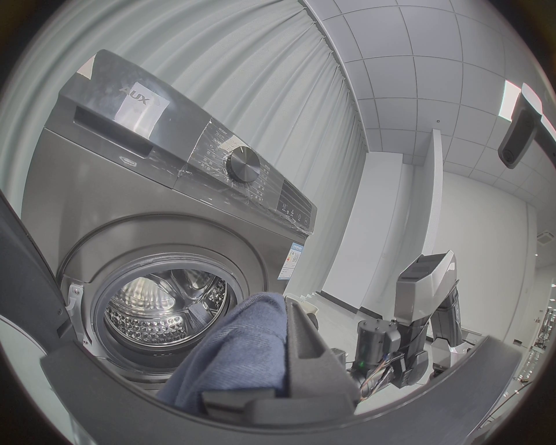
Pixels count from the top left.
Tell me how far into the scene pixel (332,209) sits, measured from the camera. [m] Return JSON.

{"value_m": 1.82}

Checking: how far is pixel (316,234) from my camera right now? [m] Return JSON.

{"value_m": 1.67}

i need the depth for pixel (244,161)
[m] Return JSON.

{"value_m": 0.23}

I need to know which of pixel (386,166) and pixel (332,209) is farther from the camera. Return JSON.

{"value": "pixel (386,166)"}

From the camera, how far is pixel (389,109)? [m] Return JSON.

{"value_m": 1.60}

